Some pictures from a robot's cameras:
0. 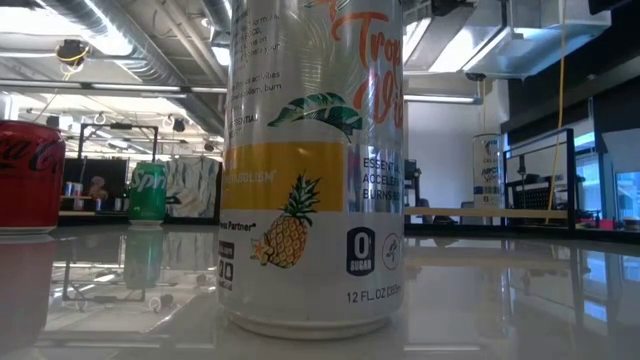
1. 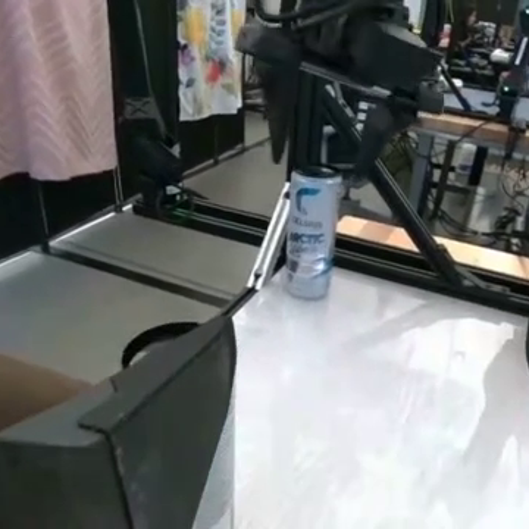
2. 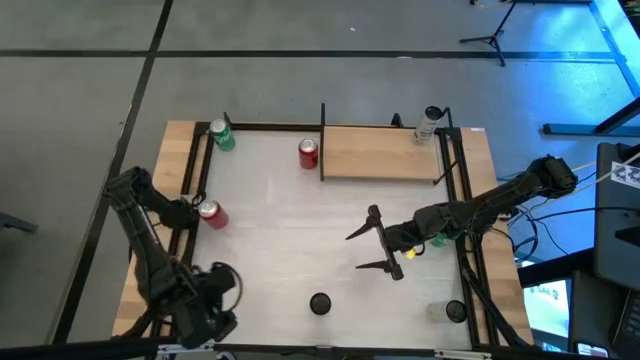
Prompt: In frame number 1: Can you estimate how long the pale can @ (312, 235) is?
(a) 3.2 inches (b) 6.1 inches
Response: b

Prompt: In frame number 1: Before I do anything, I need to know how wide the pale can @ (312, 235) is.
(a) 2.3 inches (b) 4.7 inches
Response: a

